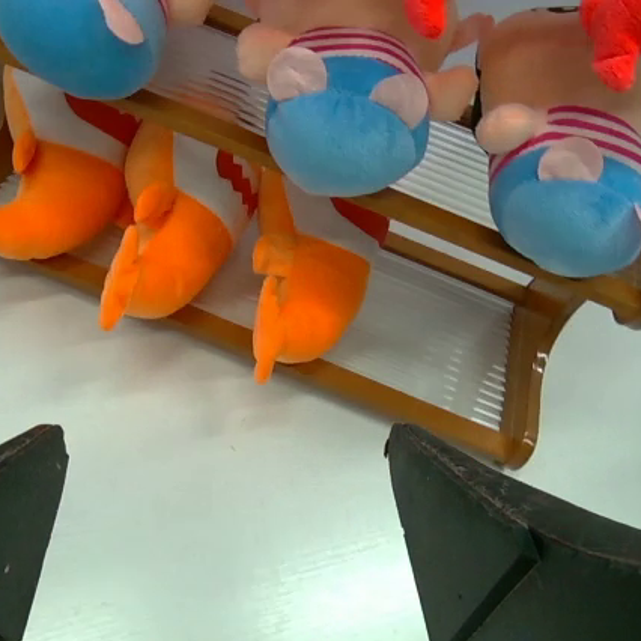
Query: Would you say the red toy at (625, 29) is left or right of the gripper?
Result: right
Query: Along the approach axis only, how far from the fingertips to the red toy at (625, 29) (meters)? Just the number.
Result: 0.180
